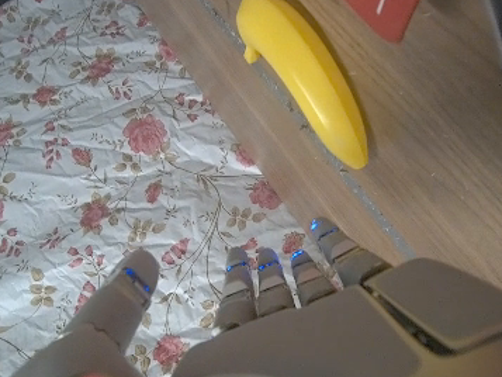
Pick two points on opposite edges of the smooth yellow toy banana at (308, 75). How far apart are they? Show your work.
Physical size ≈ 13.4 cm
Endpoints: (242, 3), (366, 138)
Apparent size = √((366 − 242)² + (138 − 3)²) = 183 px
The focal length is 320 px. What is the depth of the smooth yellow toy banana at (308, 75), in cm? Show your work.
Distance from the camera = focal length × physical size ÷ apparent size = 320 × 13.4 ÷ 183 = 23.4 cm
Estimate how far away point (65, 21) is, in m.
0.71
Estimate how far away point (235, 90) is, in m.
0.45
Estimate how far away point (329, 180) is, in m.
0.34
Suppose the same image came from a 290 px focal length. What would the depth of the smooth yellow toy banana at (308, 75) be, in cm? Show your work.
Distance from the camera = focal length × physical size ÷ apparent size = 290 × 13.4 ÷ 183 = 21.2 cm
